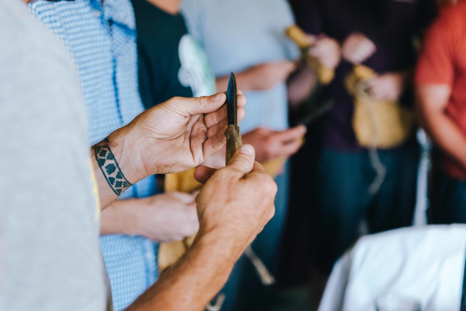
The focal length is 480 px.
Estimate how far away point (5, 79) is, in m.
0.391
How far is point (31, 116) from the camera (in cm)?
39.7
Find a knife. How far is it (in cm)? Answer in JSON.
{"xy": [232, 120], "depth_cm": 59.2}
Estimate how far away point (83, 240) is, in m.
0.424
